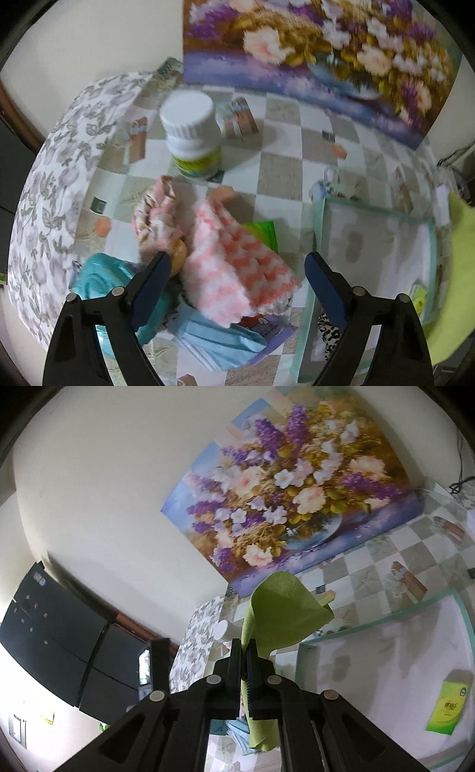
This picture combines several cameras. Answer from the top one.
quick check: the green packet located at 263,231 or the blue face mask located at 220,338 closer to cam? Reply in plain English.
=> Of the green packet located at 263,231 and the blue face mask located at 220,338, the shallower in depth is the blue face mask.
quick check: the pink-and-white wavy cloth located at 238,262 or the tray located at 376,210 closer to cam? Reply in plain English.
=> Of the pink-and-white wavy cloth located at 238,262 and the tray located at 376,210, the shallower in depth is the pink-and-white wavy cloth.
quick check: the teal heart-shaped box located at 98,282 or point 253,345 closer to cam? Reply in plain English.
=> Of the teal heart-shaped box located at 98,282 and point 253,345, the shallower in depth is the teal heart-shaped box located at 98,282.
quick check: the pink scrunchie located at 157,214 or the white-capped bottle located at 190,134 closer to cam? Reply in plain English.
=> Of the pink scrunchie located at 157,214 and the white-capped bottle located at 190,134, the shallower in depth is the white-capped bottle.
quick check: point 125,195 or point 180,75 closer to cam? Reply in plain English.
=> Of point 125,195 and point 180,75, the shallower in depth is point 125,195.
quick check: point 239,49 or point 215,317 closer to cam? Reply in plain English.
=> Of point 239,49 and point 215,317, the shallower in depth is point 215,317.
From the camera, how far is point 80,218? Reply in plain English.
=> The scene depth at point 80,218 is 185 mm.
